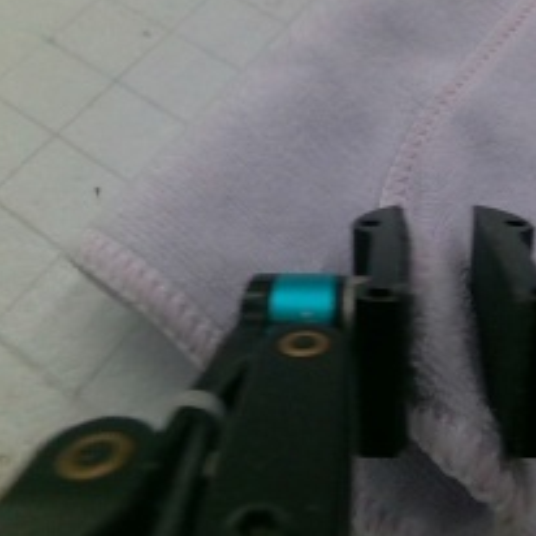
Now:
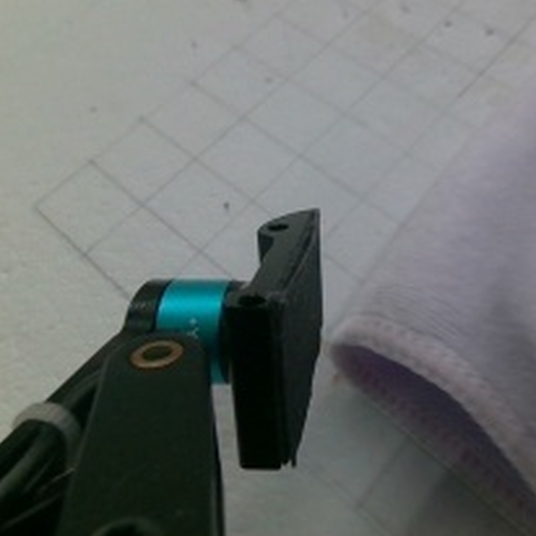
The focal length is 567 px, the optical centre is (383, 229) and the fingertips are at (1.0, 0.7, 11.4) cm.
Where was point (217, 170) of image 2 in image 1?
[84, 147]
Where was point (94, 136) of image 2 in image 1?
out of view
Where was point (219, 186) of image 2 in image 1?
[88, 167]
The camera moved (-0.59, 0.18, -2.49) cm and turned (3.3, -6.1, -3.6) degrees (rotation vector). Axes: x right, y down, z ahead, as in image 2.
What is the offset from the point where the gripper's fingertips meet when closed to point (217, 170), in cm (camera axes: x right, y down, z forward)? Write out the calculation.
Match in image 1: (84, 147)
Lens distortion: small
Without the rotation = (84, 147) rotated by (-3.3, 6.1, 3.6) degrees = (163, 167)
Shift in x = 163 - 217 = -54 px
Pixels from centre = 163 - 383 = -220 px
Depth = (focal length · move right - pixels from centre · move ahead) / shift = (567 · (-0.59) - (-220) · (-2.49)) / (-54) = (-334.53 - 547.8) / (-54) = -882.33 / (-54) = 16.3 cm
Right of the camera = (x - centre x) · depth / focal length = (217 - 383) · 16.3 / 567 = -4.8 cm
Down from the camera = (y - centre y) · depth / focal length = (170 - 229) · 16.3 / 567 = -1.7 cm
Offset = (right, down, depth) - fingertips = (-4.8, -1.7, 16.3) - (1.0, 0.7, 11.4) = (-5.8, -2.4, 4.9) cm
Would closing now pinch that exact spot? no
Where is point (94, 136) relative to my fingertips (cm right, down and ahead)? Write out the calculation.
Match in image 1: out of view, so can't triangulate
Estimated depth ≈ 16.9 cm
Right of the camera = (x - centre x) · depth / focal length = (94 - 383) · 16.9 / 567 = -8.6 cm
Down from the camera = (y - centre y) · depth / focal length = (136 - 229) · 16.9 / 567 = -2.8 cm
Offset = (right, down, depth) - fingertips = (-8.6, -2.8, 16.9) - (1.0, 0.7, 11.4) = (-9.6, -3.5, 5.5) cm
Would closing now pinch that exact spot? no
